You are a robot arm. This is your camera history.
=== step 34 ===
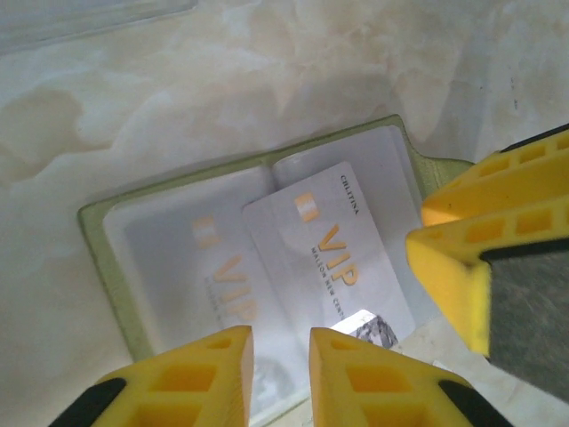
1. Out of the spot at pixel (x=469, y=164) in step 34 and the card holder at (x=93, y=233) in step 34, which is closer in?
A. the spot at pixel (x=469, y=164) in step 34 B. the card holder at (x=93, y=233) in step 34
B
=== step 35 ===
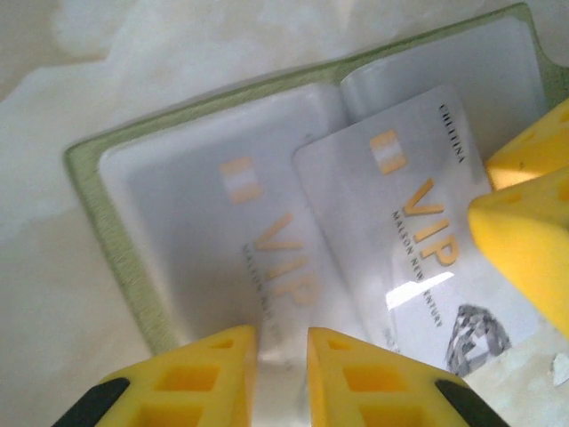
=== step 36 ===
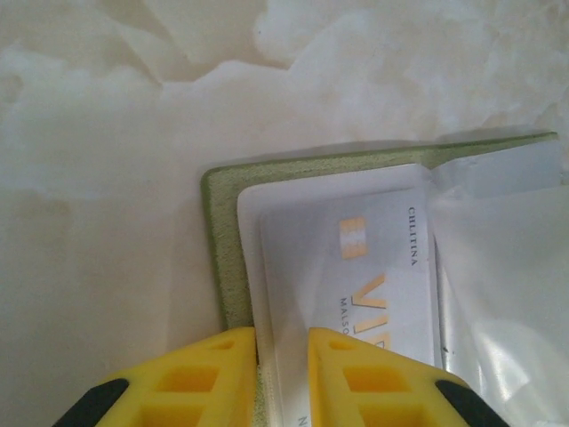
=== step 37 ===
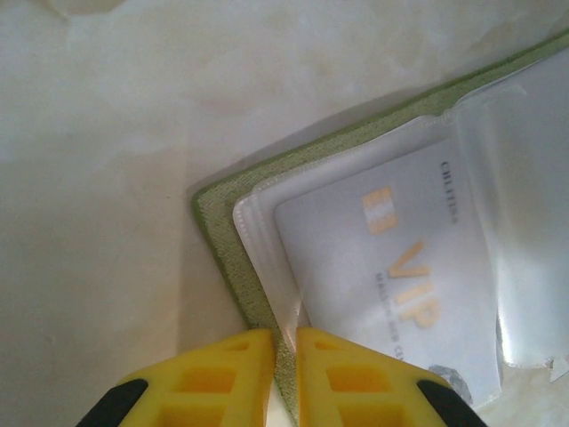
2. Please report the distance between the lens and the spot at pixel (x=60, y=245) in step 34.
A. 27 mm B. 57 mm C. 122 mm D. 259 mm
C
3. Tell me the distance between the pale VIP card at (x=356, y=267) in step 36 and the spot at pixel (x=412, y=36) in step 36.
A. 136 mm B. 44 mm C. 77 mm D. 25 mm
C
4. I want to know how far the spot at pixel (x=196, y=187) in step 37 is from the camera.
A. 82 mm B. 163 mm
A
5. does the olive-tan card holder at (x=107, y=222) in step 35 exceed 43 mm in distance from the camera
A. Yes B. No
A
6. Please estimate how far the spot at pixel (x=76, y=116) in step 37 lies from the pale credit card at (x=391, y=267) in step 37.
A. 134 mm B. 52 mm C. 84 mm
C
